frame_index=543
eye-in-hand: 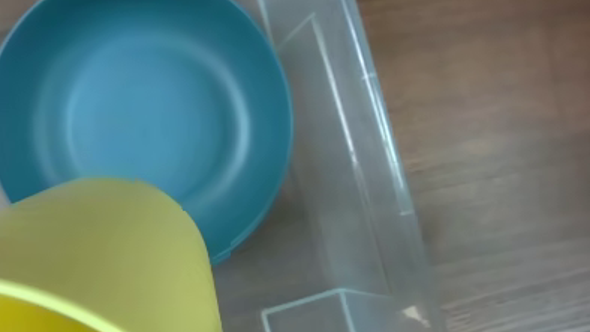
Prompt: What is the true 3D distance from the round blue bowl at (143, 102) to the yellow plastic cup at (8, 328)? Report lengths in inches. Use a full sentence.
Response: The distance from the round blue bowl at (143, 102) to the yellow plastic cup at (8, 328) is 11in.

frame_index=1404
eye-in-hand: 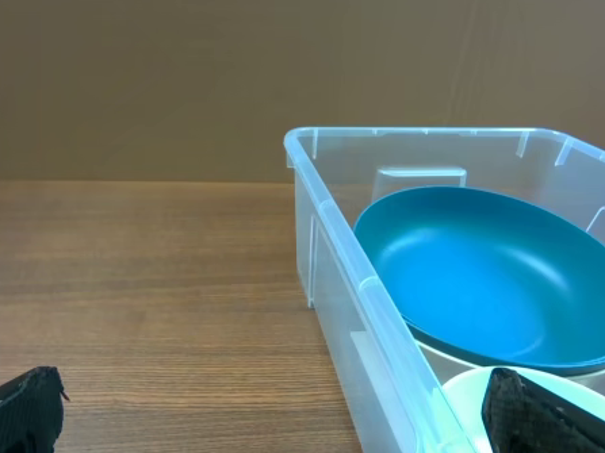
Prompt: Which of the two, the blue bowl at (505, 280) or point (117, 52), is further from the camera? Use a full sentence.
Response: Seen from the camera, of the blue bowl at (505, 280) and point (117, 52) the further one is point (117, 52).

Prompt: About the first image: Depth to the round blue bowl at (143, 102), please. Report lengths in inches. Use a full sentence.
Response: The image puts the round blue bowl at (143, 102) at a depth of 14in.

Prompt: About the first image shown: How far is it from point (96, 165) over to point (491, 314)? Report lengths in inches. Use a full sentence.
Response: Going straight from point (96, 165) to point (491, 314) covers 14in.

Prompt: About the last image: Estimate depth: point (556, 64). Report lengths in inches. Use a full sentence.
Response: The distance between the lens and point (556, 64) is 23in.

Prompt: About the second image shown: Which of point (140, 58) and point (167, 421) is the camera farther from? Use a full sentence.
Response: As for point (140, 58) and point (167, 421), the farther away is point (140, 58).

